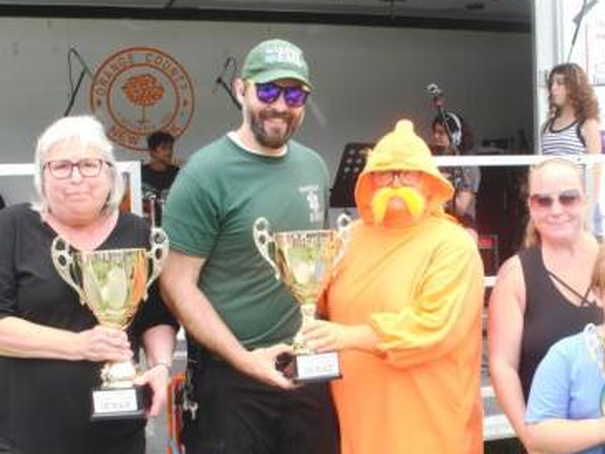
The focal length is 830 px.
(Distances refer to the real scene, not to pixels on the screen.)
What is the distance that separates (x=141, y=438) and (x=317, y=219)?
76 centimetres

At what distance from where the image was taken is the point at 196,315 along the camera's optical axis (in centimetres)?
223

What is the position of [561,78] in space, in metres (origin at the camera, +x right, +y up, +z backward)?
(1.42, 0.82, -4.45)

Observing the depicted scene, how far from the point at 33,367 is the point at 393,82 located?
7037mm

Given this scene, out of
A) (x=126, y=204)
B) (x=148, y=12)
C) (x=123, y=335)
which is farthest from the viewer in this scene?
(x=148, y=12)

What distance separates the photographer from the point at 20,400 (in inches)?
83.5

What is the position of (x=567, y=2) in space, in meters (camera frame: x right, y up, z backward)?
(1.52, 1.29, -4.66)

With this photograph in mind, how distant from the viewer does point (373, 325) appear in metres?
2.15

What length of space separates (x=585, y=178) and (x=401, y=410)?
184cm

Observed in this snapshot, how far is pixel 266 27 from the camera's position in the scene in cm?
825

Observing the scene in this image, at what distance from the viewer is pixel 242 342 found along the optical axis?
2310 mm

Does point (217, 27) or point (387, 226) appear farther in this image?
point (217, 27)

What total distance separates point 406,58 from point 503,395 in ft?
22.4

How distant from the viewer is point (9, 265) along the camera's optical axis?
82.9 inches

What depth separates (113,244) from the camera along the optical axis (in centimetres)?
215

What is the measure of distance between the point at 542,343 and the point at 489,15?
6.91 metres

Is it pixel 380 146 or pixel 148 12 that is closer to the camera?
pixel 380 146

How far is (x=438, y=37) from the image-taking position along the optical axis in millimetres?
8767

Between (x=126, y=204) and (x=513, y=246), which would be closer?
(x=126, y=204)

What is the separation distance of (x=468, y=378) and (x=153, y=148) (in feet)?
17.7

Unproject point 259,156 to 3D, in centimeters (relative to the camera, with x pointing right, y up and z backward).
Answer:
(-12, 19, -230)

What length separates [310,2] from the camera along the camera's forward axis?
799cm

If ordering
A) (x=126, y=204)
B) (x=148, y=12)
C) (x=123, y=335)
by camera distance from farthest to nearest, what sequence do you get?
(x=148, y=12)
(x=126, y=204)
(x=123, y=335)
